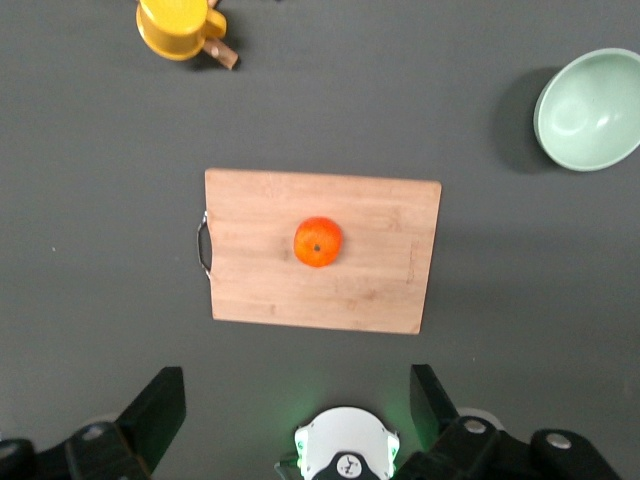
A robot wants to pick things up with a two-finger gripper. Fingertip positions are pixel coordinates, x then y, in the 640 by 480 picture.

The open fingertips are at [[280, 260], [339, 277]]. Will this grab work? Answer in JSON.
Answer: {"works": false, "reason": "misses"}

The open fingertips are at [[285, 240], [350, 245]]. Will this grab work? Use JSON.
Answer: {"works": true}

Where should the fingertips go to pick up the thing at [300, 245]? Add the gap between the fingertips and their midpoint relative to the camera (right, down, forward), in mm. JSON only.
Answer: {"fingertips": [[288, 234], [347, 247]], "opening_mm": 84, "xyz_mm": [-7, -5, 540]}

